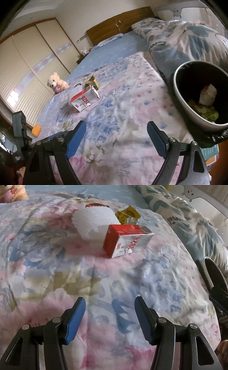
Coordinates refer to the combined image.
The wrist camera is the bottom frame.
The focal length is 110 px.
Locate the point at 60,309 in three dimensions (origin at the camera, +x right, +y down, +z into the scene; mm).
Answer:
(-65, 40, 122)

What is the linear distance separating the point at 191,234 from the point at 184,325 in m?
0.388

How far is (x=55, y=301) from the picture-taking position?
0.412 ft

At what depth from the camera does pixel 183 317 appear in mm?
163

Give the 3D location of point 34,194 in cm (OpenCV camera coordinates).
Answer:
(-40.4, -41.6, 34.0)

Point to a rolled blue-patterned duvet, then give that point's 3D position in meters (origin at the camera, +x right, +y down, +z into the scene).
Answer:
[178,211], at (0.356, -0.351, 0.457)

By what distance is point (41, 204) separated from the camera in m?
0.226

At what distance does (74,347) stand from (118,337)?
0.176 ft

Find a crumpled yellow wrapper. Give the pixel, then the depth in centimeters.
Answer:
(128, 213), 22.2 centimeters

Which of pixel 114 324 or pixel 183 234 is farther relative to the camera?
pixel 183 234

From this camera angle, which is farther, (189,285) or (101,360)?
(189,285)

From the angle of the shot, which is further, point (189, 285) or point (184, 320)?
point (189, 285)

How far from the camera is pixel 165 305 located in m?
0.166

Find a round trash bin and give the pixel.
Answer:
(214, 271)

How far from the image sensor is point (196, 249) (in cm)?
34.3

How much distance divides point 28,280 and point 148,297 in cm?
18.1

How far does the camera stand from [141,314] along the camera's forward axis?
3.79 inches

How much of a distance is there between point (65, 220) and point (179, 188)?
1.750m

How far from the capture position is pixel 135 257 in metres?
0.206

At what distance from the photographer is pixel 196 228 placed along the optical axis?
0.410 metres
